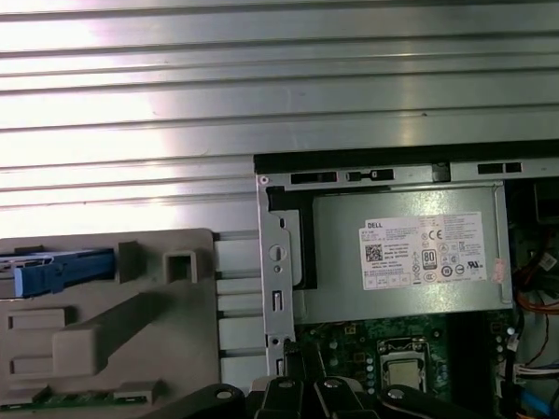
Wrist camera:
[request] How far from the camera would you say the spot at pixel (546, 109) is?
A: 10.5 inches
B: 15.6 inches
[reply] B
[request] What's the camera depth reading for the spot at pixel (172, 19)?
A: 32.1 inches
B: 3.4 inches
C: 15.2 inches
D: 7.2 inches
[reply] C
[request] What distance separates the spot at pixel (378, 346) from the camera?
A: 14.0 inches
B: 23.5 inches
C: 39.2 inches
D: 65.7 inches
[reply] A
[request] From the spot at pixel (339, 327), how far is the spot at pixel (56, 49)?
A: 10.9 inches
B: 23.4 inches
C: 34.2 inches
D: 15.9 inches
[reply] D
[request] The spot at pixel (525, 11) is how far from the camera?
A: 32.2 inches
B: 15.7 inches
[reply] B
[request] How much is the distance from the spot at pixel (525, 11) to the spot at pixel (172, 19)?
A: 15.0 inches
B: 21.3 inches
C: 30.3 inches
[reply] A
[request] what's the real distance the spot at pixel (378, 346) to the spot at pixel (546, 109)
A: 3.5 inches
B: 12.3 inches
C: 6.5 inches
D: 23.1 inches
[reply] B
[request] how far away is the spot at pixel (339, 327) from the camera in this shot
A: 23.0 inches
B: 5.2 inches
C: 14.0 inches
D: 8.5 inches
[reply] C
